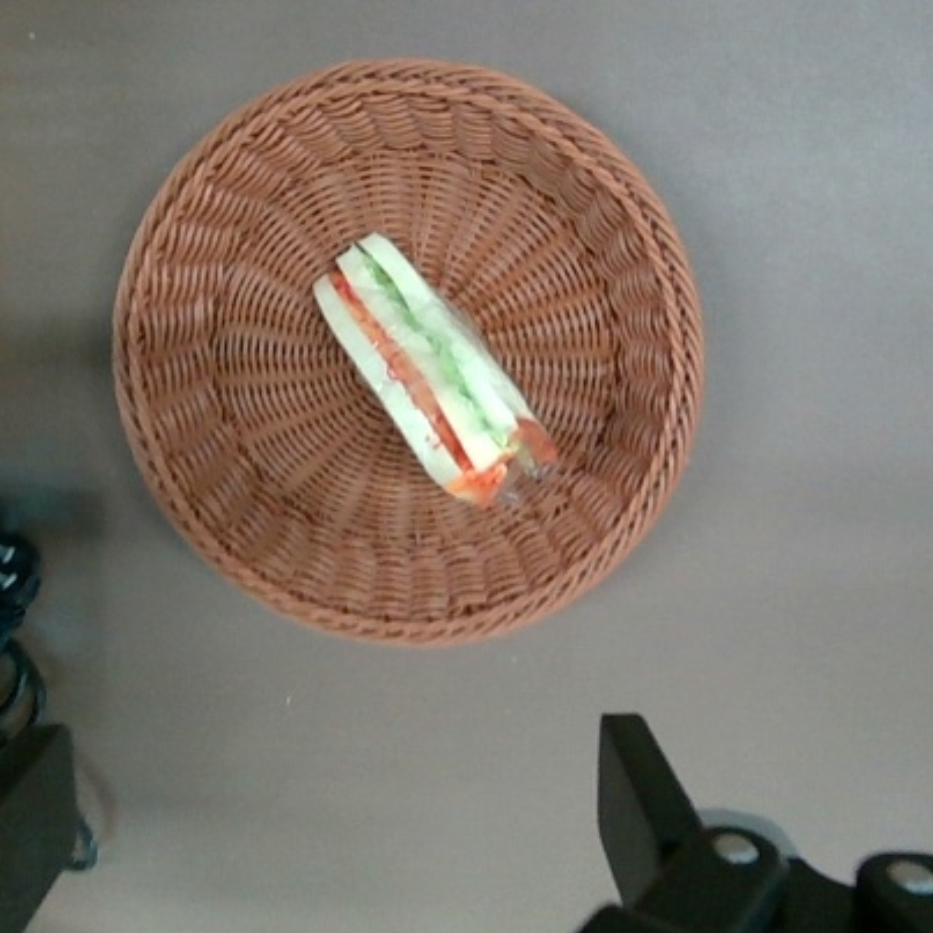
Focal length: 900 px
For someone being photographed and looking back at this camera, is the brown wicker basket at column 218, row 214 on their right or left? Answer: right
To move the brown wicker basket at column 218, row 214 off the picture by the shortest route, should it be slid left or right? Answer: left
